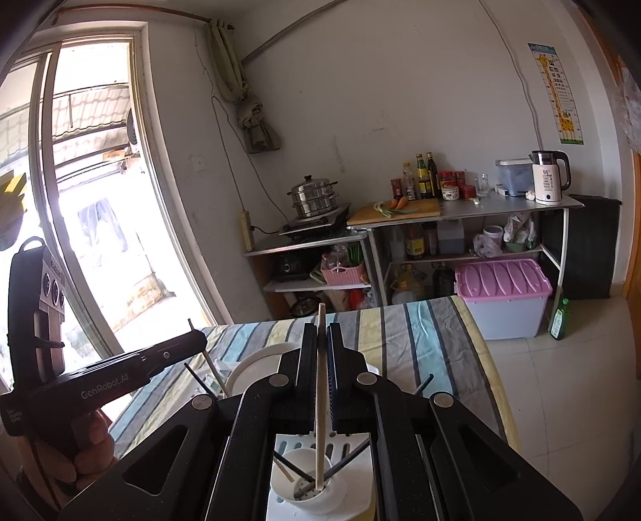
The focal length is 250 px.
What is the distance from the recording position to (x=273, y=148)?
4.940ft

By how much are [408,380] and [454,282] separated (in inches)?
41.31

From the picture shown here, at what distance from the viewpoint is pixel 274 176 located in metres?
1.631

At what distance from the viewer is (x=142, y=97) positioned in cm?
81.7

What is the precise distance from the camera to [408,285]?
1348 mm

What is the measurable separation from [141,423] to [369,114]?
167.2 centimetres

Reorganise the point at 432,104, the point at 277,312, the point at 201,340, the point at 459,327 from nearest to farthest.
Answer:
the point at 201,340, the point at 459,327, the point at 432,104, the point at 277,312

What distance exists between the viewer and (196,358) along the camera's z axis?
0.529 meters

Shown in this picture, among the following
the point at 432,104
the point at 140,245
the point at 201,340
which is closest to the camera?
the point at 201,340

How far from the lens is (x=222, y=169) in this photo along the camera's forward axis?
1264 millimetres

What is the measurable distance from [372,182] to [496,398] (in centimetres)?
137.4

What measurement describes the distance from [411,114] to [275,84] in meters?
0.920

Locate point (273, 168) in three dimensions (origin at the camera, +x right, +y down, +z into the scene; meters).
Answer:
(-0.319, -0.703, 1.602)

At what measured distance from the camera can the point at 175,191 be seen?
1038 millimetres

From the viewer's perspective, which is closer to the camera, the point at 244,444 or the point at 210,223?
the point at 244,444

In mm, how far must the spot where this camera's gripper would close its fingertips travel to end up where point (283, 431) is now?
67

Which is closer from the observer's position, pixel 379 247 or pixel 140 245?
pixel 379 247

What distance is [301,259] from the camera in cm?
145.5

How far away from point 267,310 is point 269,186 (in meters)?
0.863

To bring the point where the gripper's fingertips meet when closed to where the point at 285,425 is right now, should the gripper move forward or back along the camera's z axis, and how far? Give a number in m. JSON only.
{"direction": "back", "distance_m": 0.064}

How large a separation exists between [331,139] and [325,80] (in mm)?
412

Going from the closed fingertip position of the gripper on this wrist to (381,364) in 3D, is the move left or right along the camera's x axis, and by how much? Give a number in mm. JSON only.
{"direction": "right", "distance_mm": 103}

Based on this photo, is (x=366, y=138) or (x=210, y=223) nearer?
(x=210, y=223)

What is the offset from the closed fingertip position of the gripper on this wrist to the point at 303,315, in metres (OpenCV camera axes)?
(-0.098, 0.249, 1.382)

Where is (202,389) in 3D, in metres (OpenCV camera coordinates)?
(-0.229, 0.238, 0.407)

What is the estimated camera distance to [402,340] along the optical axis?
412 millimetres

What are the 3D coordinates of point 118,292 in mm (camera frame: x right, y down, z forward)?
(-2634, 307, 2451)
